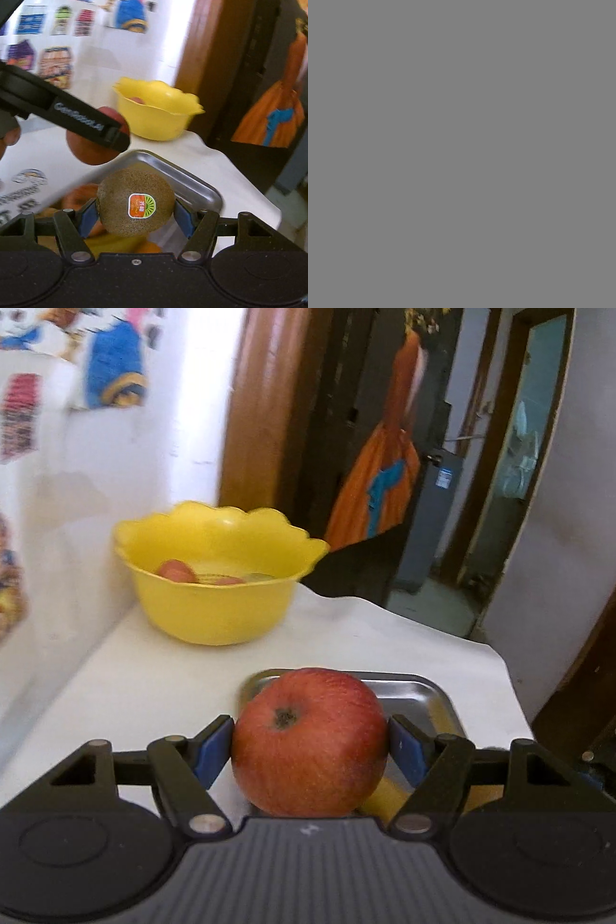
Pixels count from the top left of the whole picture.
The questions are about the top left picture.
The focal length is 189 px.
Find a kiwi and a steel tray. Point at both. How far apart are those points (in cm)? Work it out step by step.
Kiwi: pixel (134, 205), depth ≈ 11.8 cm
Steel tray: pixel (185, 175), depth ≈ 33.3 cm
Difference in the image plane ≈ 8.9 cm
Depth difference = 33.3 - 11.8 = 21.5 cm
Distance = sqrt(difference in the image plane^2 + depth difference^2) = sqrt(8.9^2 + 21.5^2) = 23.3 cm
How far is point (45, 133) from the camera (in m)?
0.381
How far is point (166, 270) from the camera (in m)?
0.049
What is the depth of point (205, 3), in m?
0.335
